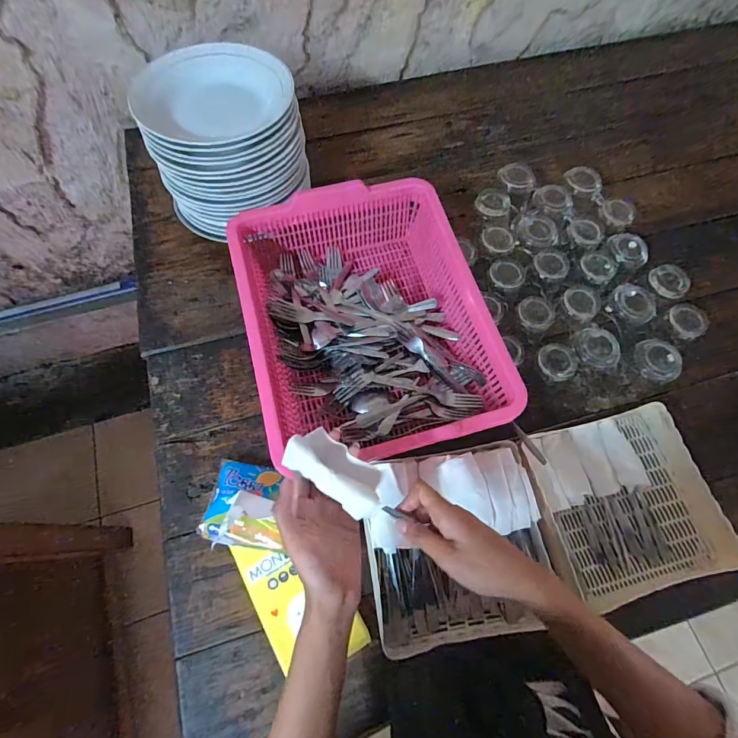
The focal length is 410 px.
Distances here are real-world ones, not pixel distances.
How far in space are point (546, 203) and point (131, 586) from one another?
1.29 m

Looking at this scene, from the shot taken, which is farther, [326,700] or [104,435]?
[104,435]

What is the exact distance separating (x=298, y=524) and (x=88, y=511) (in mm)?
1196

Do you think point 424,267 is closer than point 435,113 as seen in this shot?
Yes

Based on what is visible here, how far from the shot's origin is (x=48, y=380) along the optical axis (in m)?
1.35

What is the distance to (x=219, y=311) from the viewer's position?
0.66 m

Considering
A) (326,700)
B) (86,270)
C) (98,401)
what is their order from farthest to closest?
(98,401)
(86,270)
(326,700)

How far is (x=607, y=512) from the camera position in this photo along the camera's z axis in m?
0.54

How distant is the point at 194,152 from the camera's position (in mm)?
598

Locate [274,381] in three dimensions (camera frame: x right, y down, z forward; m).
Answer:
(-0.120, 0.015, 0.515)

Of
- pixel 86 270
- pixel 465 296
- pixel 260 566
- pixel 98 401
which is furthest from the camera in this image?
pixel 98 401

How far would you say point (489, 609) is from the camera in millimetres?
497

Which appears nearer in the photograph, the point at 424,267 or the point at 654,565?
the point at 654,565

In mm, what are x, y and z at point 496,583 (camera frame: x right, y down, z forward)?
(99, 167, 318)

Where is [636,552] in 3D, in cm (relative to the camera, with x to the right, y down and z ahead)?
(34.6, 23.6, 52.6)

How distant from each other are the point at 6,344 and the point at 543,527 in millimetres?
1548

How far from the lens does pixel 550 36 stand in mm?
928

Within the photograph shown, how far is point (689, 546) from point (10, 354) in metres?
1.72

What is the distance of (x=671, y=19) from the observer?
955 millimetres

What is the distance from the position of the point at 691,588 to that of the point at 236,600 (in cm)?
57.2

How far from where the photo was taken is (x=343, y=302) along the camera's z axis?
61.7cm

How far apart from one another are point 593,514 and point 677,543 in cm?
11.1

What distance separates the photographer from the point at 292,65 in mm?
836
